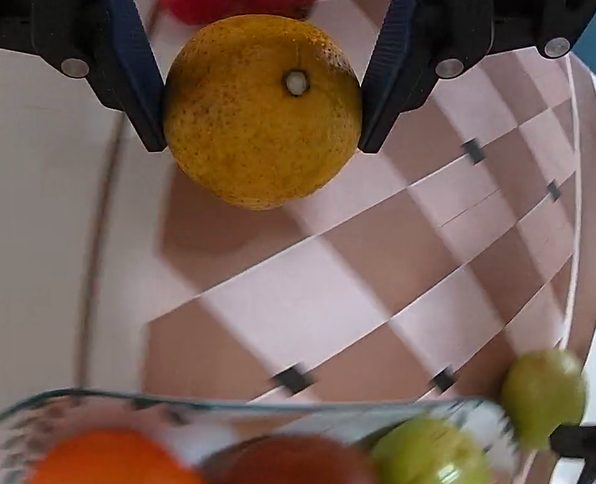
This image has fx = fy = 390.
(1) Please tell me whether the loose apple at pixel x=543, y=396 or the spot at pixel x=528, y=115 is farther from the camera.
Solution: The spot at pixel x=528, y=115 lies farther out.
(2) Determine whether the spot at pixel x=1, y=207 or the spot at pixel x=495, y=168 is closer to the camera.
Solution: The spot at pixel x=1, y=207 is the nearer one.
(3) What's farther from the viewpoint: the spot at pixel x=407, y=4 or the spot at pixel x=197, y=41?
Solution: I think the spot at pixel x=197, y=41.
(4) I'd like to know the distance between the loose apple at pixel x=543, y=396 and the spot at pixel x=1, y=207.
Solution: It comes to 26.2 centimeters.
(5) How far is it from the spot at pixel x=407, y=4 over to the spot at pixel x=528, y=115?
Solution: It comes to 20.1 centimeters.
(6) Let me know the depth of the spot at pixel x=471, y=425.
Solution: Close to 16.7 centimeters.
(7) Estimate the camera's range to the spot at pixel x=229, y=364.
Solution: I'd say 14.6 centimeters.
